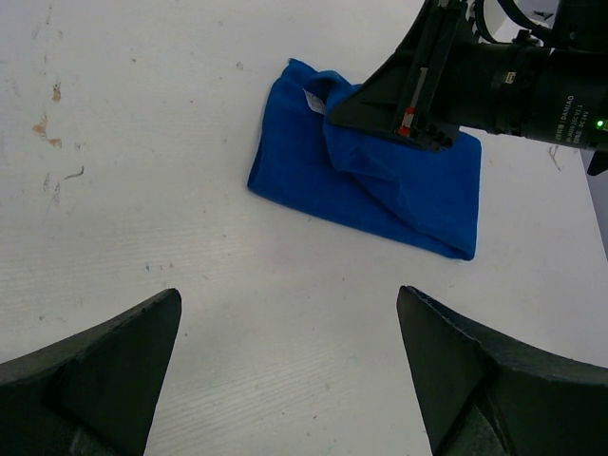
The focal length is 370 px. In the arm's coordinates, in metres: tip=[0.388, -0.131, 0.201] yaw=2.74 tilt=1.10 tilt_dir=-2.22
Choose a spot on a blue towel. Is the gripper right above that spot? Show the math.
Blue towel: pixel (345, 176)
Going straight down, the gripper lands at: (199, 300)
Offset right in the picture ≈ 0.140 m
Offset up in the picture ≈ 0.131 m
Picture right, in the arm's axes = (cos(yaw), sin(yaw)) = (cos(2.74), sin(2.74)) = (-0.920, 0.391)
Picture up, in the arm's axes = (-sin(yaw), cos(yaw)) = (-0.391, -0.920)
Move = offset right × picture right + offset up × picture up = 0.140 × (-0.920, 0.391) + 0.131 × (-0.391, -0.920) = (-0.180, -0.066) m
Goal = tip + move = (0.388, -0.131) + (-0.180, -0.066) = (0.208, -0.197) m
Distance to move = √((-0.180)² + (-0.066)²) = 0.192 m
Lined up (within 0.02 m)? 0.192 ≥ 0.02, so no
